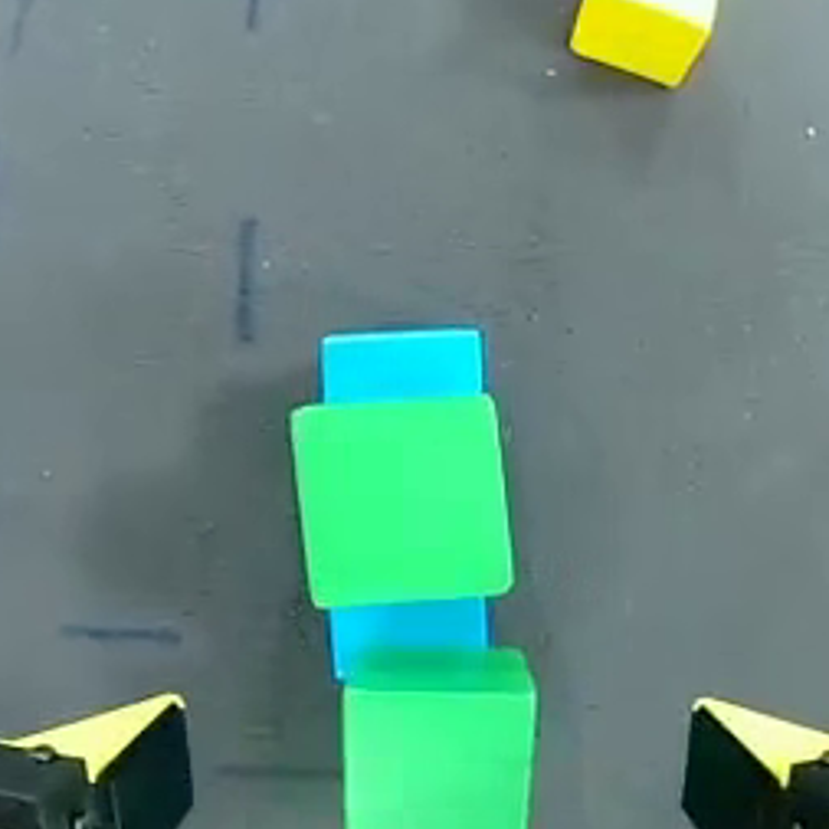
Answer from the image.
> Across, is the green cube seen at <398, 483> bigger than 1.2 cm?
Yes.
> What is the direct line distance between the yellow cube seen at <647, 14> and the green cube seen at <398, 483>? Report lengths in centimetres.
I'd say 12.5 cm.
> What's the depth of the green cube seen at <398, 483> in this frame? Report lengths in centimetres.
10.0 cm, roughly.
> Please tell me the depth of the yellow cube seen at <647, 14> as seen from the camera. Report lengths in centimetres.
13.2 cm.
